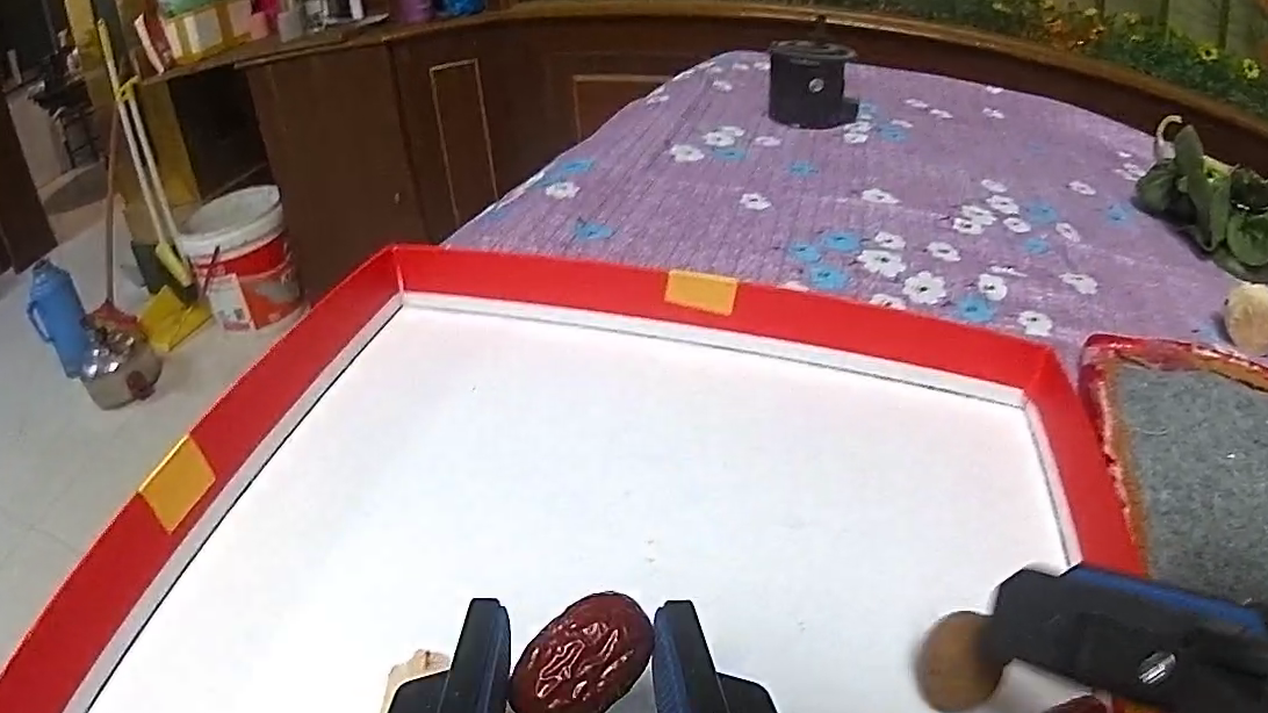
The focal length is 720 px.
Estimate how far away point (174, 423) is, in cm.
155.3
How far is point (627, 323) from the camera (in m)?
0.26
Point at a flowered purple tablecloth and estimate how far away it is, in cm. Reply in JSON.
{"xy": [818, 197], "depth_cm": 38.4}
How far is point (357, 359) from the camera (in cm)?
26.0
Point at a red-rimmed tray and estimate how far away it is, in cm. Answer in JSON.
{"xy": [877, 330], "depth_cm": 23.9}
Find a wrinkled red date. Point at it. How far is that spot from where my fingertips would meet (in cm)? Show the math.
Where the fingertips would meet: at (575, 642), depth ≈ 13.1 cm
Wrinkled red date: at (581, 663), depth ≈ 11.4 cm
Ahead = object depth - fingertip depth = 11.4 - 13.1 = -1.7 cm
Right of the fingertips ≈ 0.1 cm
Down from the fingertips ≈ -0.1 cm
Distance = √(ahead² + right² + down²) = √((-1.7)² + 0.1² + (-0.1)²) = 1.7 cm
